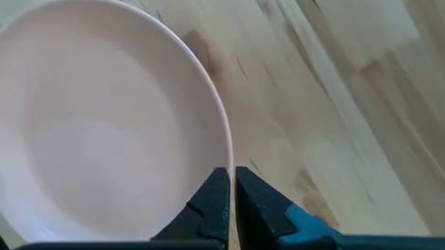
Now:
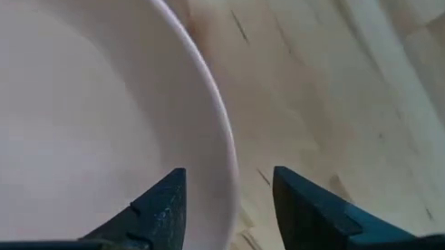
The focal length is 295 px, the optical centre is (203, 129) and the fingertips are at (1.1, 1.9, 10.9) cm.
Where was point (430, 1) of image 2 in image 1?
[360, 56]
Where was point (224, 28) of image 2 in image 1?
[231, 67]
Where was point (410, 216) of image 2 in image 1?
[356, 200]
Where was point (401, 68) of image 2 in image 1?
[344, 98]
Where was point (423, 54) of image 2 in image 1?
[358, 89]
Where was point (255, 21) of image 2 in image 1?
[250, 64]
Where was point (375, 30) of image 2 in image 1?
[326, 73]
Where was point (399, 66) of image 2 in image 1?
[343, 96]
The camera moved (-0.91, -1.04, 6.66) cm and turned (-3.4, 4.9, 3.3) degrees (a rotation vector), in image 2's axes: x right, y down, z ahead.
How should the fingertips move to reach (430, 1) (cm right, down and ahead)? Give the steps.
In image 1: (360, 56)
Lens distortion: small
With the camera's turn undone = (360, 56) rotated by (3.4, -4.9, -3.3) degrees = (327, 32)
Shift in x = 327 - 430 = -103 px
Pixels from centre = 327 - 203 = 124 px
Depth = (focal length * move right - pixels from centre * move ahead) / shift = (295 * (-0.91) - 124 * 6.66) / (-103) = (-268.45 - 825.84) / (-103) = -1094.29 / (-103) = 10.6 cm
Right of the camera ≈ 8.3 cm
Down from the camera ≈ -4.7 cm
Offset = (right, down, depth) - fingertips = (8.3, -4.7, 10.6) - (1.1, 1.9, 10.9) = (7.2, -6.6, -0.3) cm
Between the fingers? no
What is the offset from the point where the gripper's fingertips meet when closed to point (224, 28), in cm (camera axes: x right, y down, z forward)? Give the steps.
In image 1: (231, 67)
Lens distortion: small
With the camera's turn undone = (231, 67) rotated by (3.4, -4.9, -3.3) degrees = (202, 48)
Shift in x = 202 - 224 = -22 px
Pixels from centre = 202 - 203 = -1 px
Depth = (focal length * move right - pixels from centre * move ahead) / shift = (295 * (-0.91) - (-1) * 6.66) / (-22) = (-268.45 - (-6.66)) / (-22) = -261.79 / (-22) = 11.9 cm
Right of the camera = (x - centre x) * depth / focal length = (224 - 203) * 11.9 / 295 = 0.8 cm
Down from the camera = (y - centre y) * depth / focal length = (28 - 129) * 11.9 / 295 = -4.1 cm
Offset = (right, down, depth) - fingertips = (0.8, -4.1, 11.9) - (1.1, 1.9, 10.9) = (-0.3, -6.0, 1.0) cm
Between the fingers? no
